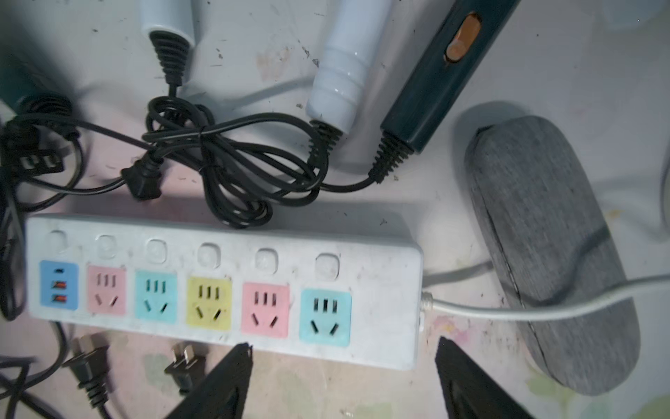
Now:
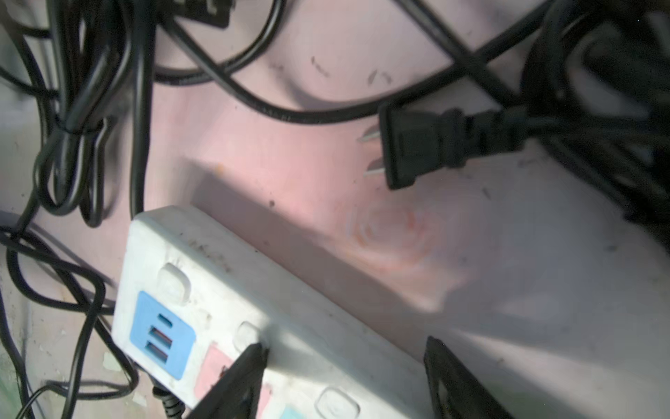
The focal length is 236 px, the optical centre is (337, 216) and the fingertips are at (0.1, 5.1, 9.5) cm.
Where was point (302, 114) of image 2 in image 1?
[105, 188]
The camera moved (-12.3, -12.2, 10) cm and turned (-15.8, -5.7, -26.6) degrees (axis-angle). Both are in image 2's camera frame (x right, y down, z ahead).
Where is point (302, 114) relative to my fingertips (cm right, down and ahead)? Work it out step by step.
In image 1: (105, 188)
Lens distortion: small
With the camera's turn undone = (105, 188) rotated by (15.8, 5.7, 26.6) degrees = (172, 21)
Parallax in x = 172 - 302 = -130 px
Pixels from centre = 172 - 337 = -165 px
Depth = (focal length · move right - pixels from centre · move ahead) / parallax = (236 · (-12.3) - (-165) · 10) / (-130) = (-2902.8 - (-1650)) / (-130) = -1252.8 / (-130) = 9.6 cm
Right of the camera ≈ -1.4 cm
Down from the camera ≈ -3.9 cm
Offset = (right, down, depth) - fingertips = (-1.4, -3.9, 9.6) - (0.1, 5.1, 9.5) = (-1.5, -9.0, 0.1) cm
Between the fingers? no
